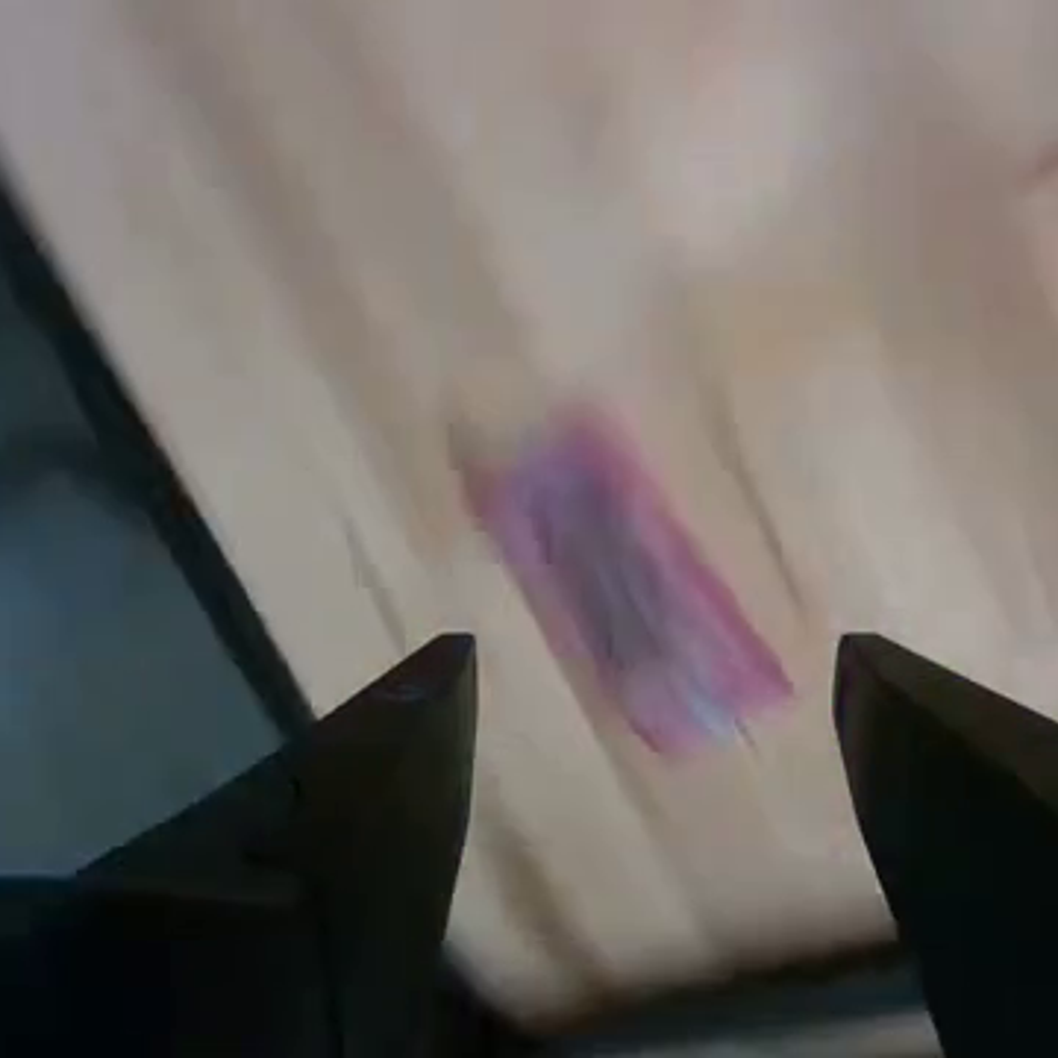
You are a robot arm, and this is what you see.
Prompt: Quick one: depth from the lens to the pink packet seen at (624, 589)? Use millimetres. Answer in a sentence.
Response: The camera sees the pink packet seen at (624, 589) at a depth of 308 millimetres.

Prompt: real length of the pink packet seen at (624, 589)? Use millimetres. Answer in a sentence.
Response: Measured along its longest side, the pink packet seen at (624, 589) is about 118 millimetres.

